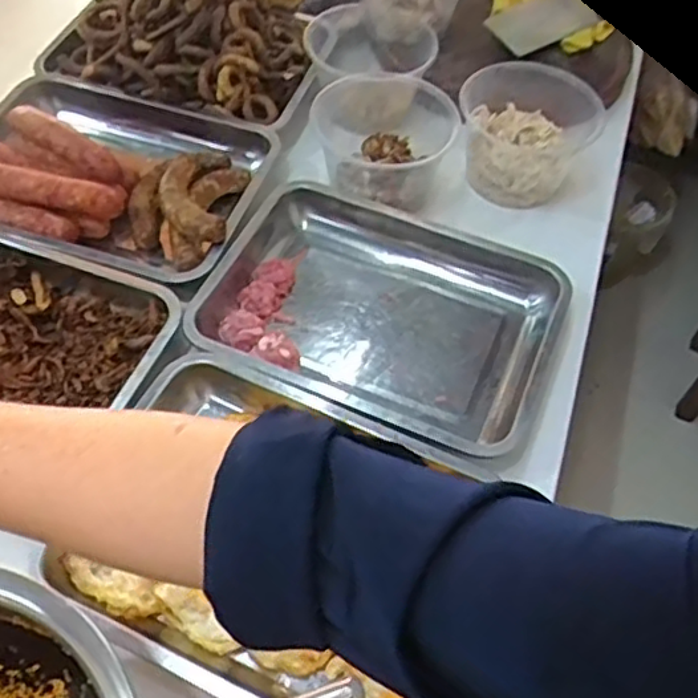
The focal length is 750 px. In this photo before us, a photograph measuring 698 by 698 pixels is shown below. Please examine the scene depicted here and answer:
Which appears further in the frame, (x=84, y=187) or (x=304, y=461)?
(x=84, y=187)

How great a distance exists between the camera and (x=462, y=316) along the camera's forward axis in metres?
0.85

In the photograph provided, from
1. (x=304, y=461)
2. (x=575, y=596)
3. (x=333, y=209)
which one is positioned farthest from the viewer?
(x=333, y=209)

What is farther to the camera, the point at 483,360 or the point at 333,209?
the point at 333,209

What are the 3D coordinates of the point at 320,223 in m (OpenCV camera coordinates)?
(-0.034, -0.150, 0.890)

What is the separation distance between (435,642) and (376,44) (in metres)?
0.95

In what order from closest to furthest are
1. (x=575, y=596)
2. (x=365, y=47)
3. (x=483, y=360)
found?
1. (x=575, y=596)
2. (x=483, y=360)
3. (x=365, y=47)

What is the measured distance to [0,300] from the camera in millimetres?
765

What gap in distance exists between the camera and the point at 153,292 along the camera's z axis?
2.509 feet

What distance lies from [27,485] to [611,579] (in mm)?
236

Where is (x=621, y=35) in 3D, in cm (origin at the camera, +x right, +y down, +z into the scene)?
(39.1, -45.0, 107.1)

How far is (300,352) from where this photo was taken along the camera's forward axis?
2.601 ft

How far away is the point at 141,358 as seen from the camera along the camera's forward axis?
28.45 inches

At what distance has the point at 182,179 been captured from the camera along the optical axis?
0.84m

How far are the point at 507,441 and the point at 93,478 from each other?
1.523 feet

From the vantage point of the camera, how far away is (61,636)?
474mm

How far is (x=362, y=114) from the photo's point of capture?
3.219 feet

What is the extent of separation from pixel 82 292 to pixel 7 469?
513mm

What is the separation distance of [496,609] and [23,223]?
0.73m

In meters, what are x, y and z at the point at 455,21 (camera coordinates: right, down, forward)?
(0.154, -0.471, 1.075)

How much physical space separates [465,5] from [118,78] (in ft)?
1.63

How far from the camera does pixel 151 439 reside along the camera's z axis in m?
0.32

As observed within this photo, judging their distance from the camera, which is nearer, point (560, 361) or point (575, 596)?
point (575, 596)
